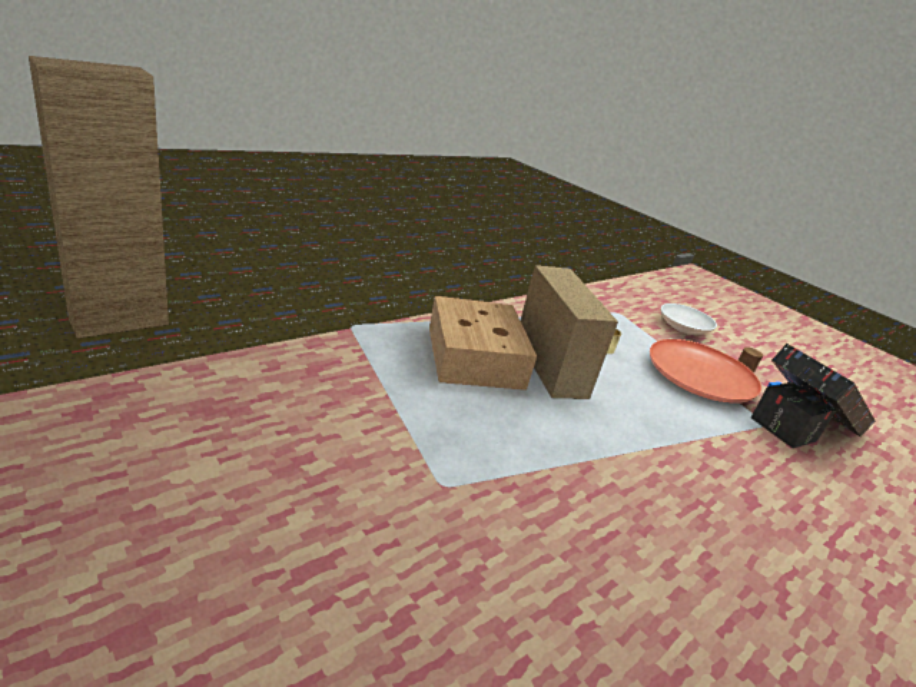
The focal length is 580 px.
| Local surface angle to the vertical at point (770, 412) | 0 degrees |
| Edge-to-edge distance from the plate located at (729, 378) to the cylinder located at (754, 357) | 23 mm |
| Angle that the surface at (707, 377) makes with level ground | 0 degrees |
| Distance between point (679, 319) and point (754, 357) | 198 mm |
